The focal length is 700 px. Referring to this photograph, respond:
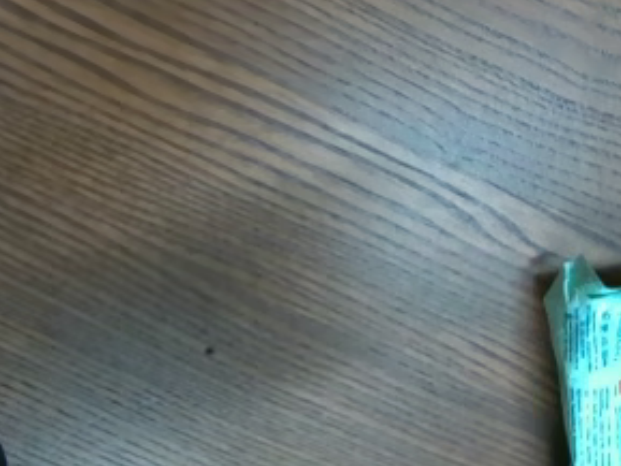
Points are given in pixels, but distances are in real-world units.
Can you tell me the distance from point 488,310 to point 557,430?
0.186ft

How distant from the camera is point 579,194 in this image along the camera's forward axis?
257mm

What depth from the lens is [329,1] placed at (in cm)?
24.3

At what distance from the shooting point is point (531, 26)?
248mm

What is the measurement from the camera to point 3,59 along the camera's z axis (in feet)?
0.783

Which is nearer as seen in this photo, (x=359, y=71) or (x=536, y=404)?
(x=359, y=71)

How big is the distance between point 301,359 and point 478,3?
144 mm

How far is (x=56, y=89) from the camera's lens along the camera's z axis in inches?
9.48

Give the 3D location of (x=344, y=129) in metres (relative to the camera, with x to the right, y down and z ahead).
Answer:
(0.012, -0.037, 0.249)

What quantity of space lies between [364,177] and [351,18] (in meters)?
0.056

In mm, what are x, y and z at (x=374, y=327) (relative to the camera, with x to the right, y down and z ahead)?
(24, 35, 259)

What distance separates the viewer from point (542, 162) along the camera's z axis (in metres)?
0.255

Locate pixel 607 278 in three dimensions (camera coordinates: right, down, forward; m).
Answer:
(0.113, 0.017, 0.262)

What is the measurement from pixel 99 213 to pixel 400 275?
0.110m

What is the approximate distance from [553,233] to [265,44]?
0.126 m

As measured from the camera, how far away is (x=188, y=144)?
0.246 m

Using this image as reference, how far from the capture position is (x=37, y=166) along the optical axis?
244mm

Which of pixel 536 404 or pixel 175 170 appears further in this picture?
pixel 536 404

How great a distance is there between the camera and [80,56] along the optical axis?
240mm

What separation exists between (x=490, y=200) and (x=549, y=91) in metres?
0.045
